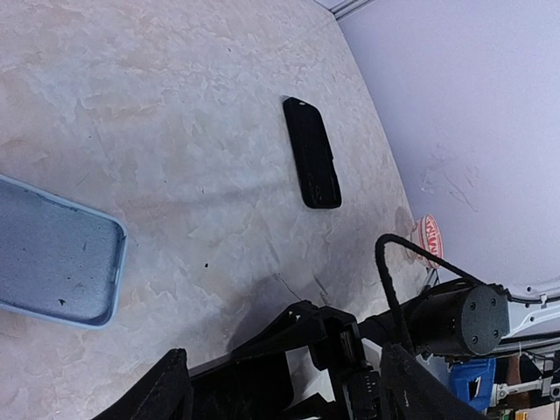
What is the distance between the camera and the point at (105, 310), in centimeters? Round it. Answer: 17 centimeters
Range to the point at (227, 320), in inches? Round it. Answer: 10 inches
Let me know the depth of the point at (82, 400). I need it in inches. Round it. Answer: 6 inches
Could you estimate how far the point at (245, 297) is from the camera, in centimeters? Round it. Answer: 27 centimeters
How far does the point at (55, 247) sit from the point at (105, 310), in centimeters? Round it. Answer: 5 centimeters
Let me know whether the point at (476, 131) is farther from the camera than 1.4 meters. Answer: no
